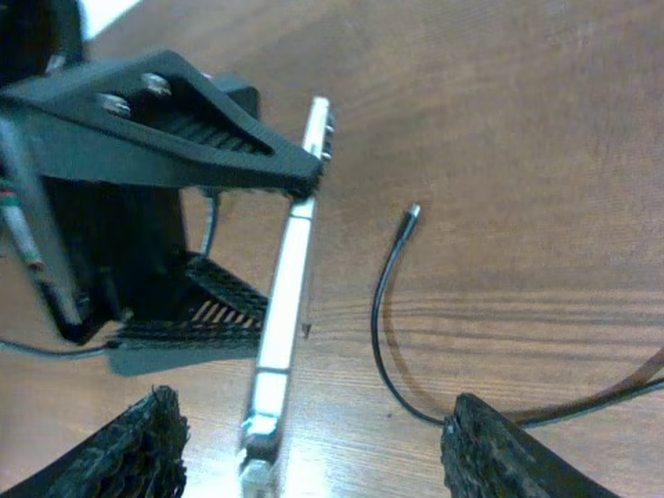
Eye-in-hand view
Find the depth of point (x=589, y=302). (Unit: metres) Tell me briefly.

The distance between the lens and point (x=589, y=302) is 0.245 metres.

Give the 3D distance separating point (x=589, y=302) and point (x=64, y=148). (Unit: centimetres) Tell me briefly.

The real-world distance between point (x=589, y=302) and point (x=64, y=148) is approximately 25.3 centimetres.

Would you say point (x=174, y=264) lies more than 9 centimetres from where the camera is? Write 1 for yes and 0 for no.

1

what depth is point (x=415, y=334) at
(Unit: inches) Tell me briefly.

The camera sees point (x=415, y=334) at a depth of 11.9 inches.

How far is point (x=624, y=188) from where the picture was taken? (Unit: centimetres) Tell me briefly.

Relative to the camera, point (x=624, y=188) sits at a depth of 24.2 centimetres.

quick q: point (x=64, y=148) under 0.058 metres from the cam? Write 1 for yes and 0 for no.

0

